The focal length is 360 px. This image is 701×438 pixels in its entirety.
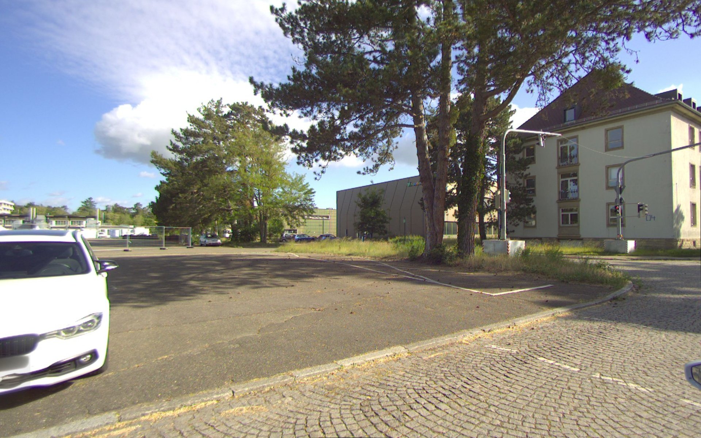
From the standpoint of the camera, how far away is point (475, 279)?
10.4 m

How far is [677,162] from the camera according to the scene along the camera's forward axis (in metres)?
32.1

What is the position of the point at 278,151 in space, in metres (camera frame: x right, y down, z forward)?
(-8.79, -7.93, 42.33)

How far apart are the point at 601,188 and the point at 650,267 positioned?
2391 centimetres

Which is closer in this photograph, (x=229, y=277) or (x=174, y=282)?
(x=174, y=282)

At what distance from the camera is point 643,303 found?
24.4 feet

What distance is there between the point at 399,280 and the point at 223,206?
1751 inches

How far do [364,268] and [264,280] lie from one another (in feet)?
13.1

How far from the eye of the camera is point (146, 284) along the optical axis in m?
8.71

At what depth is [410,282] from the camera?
9.57 m

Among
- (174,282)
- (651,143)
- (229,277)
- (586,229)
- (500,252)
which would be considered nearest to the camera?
(174,282)

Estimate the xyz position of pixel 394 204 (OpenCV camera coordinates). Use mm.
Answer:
(7048, -2779, 60764)

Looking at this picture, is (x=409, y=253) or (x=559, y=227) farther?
(x=559, y=227)

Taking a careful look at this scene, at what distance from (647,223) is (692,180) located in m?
7.85

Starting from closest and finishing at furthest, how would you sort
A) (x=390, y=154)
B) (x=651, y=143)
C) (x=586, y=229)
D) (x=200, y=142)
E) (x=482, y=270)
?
(x=482, y=270) → (x=390, y=154) → (x=651, y=143) → (x=586, y=229) → (x=200, y=142)

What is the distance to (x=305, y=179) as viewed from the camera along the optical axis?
4172cm

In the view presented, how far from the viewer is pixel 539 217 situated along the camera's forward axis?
131 ft

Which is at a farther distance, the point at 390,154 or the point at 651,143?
the point at 651,143

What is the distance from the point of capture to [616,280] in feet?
32.2

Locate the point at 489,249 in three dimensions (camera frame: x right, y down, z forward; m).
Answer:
(6.05, 1.20, 15.91)

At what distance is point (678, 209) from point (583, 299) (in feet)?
112

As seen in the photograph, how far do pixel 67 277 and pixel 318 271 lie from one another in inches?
301

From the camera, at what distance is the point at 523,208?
3654 cm
